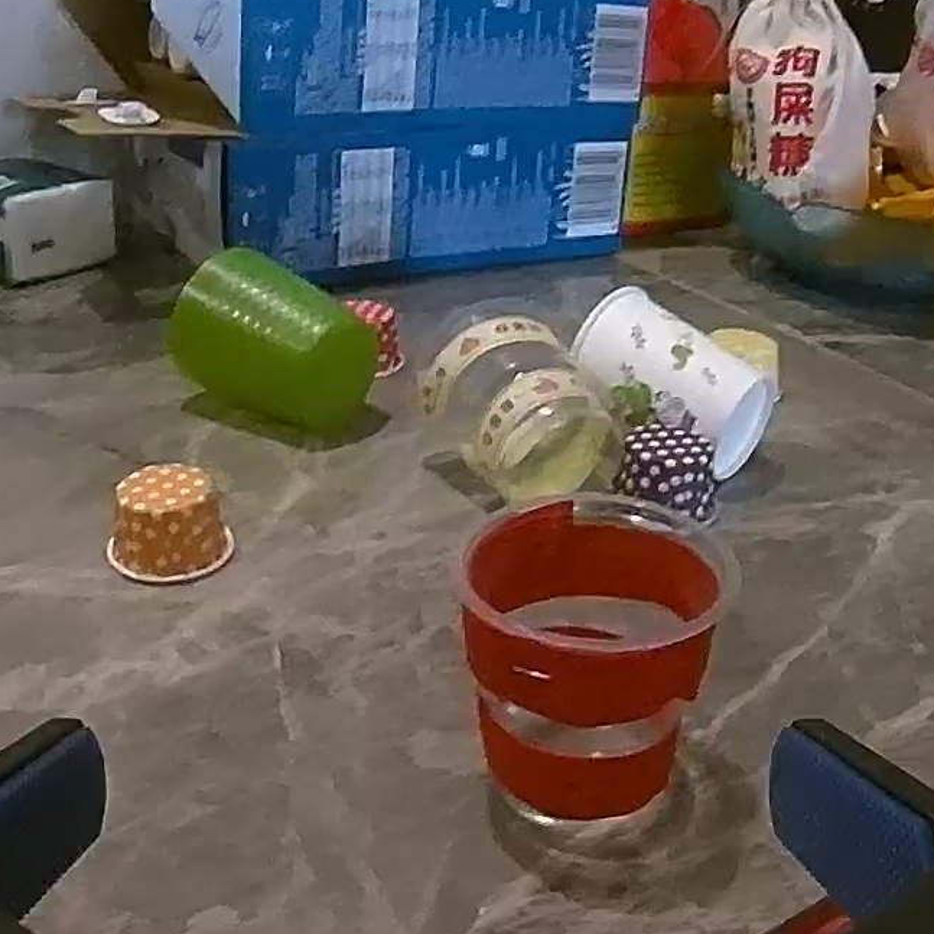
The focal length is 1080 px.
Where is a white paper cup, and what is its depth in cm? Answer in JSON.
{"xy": [631, 342], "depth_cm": 45.9}
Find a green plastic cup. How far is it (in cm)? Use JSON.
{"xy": [254, 337], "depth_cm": 47.1}
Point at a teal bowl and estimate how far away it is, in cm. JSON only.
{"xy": [839, 251], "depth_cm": 67.0}
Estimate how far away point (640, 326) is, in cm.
46.2
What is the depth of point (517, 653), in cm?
25.2
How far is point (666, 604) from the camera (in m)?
0.288
